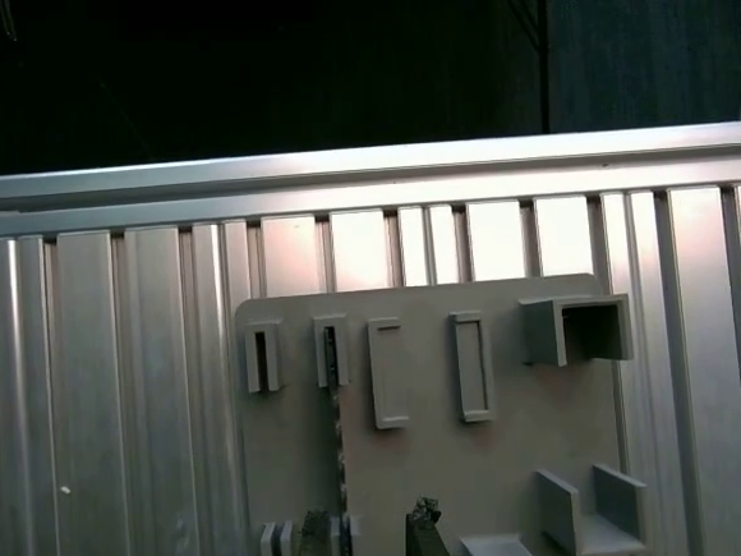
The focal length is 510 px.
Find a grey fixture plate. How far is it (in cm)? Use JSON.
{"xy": [469, 447], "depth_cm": 28.1}
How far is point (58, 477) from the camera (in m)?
0.285
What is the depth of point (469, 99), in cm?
112.4
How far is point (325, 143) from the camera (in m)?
1.120
